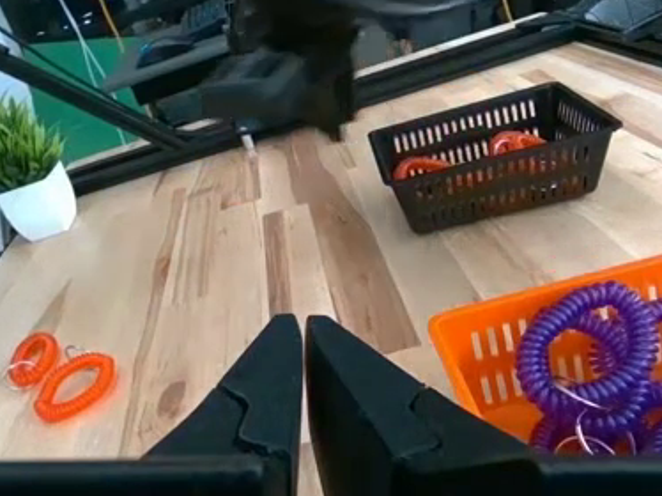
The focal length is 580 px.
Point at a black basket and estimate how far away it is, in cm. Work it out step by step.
Position in the image: (485, 186)
Opposite edges: (391, 185), (620, 124)
Size in pixels = √((620 - 391)² + (185 - 124)²) = 237 px
Real size ≈ 15.0 cm
Distance from the camera = focal length × real size / size in pixels = 580 × 15.0 / 237 = 36.7 cm
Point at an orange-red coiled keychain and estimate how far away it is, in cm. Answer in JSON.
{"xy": [38, 351], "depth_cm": 45.4}
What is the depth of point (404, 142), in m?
0.487
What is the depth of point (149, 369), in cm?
39.1
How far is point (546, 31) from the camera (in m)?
0.715
